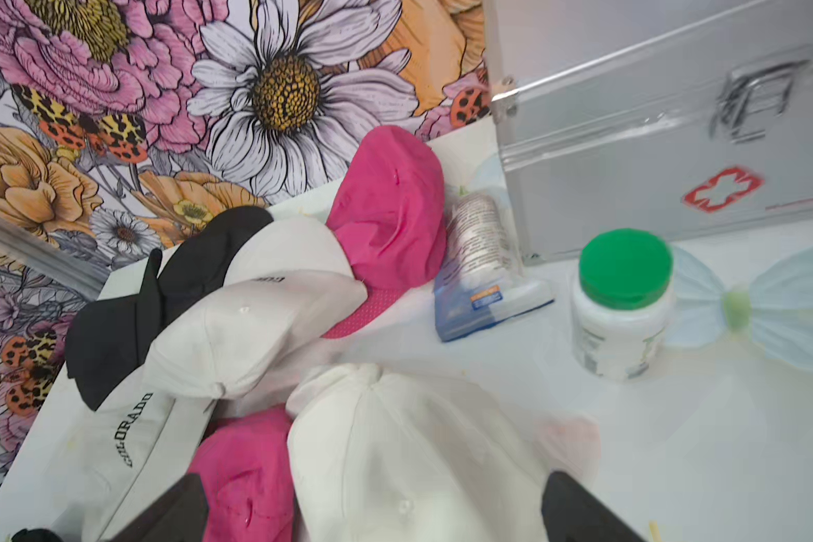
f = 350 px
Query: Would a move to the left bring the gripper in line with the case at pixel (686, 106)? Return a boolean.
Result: false
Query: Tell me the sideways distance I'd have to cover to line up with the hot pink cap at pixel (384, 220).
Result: right: 0.8 cm
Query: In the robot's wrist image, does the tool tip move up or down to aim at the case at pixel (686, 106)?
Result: up
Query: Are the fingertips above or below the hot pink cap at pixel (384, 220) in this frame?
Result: below
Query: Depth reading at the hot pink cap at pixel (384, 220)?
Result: 35.8 cm
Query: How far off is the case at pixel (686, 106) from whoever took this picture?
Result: 19.5 cm
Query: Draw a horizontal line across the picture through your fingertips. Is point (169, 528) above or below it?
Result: below
